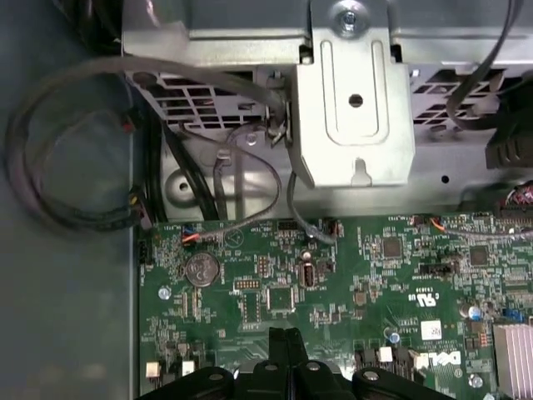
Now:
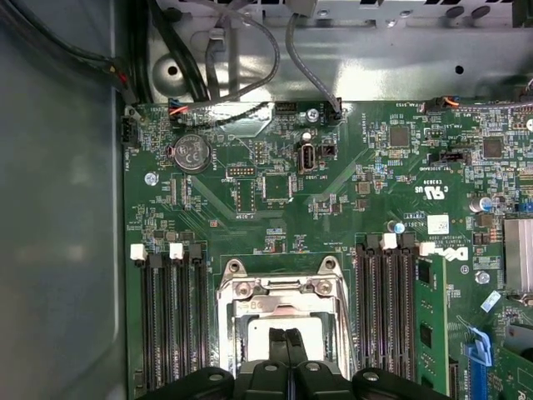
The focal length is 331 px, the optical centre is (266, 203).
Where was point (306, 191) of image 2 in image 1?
[308, 301]
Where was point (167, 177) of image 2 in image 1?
[179, 290]
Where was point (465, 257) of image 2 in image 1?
[458, 361]
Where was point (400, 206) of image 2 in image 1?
[394, 313]
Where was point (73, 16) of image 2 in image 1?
[100, 171]
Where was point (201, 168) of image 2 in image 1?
[211, 283]
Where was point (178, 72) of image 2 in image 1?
[189, 187]
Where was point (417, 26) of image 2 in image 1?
hidden
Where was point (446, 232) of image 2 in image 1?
[439, 337]
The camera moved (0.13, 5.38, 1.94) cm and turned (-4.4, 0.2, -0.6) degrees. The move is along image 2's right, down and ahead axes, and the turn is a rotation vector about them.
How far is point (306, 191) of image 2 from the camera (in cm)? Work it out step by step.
In image 1: (308, 301)
Lens distortion: small
With the camera's turn undone = (308, 301) rotated by (4.4, -0.2, 0.6) degrees = (305, 274)
Disparity in y = 274 - 191 = 83 px
Pixels from centre = 274 - 203 = 71 px
Depth = (focal length * move down - pixels from centre * move ahead) / disparity = (331 * 5.38 - 71 * 1.94) / 83 = (1780.78 - 137.74) / 83 = 1643.04 / 83 = 19.8 cm
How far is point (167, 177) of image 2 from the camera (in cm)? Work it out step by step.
In image 1: (179, 290)
Lens distortion: small
With the camera's turn undone = (179, 290) rotated by (4.4, -0.2, 0.6) degrees = (178, 262)
Disparity in y = 262 - 177 = 85 px
Pixels from centre = 262 - 203 = 59 px
Depth = (focal length * move down - pixels from centre * move ahead) / disparity = (331 * 5.38 - 59 * 1.94) / 85 = (1780.78 - 114.46) / 85 = 1666.32 / 85 = 19.6 cm
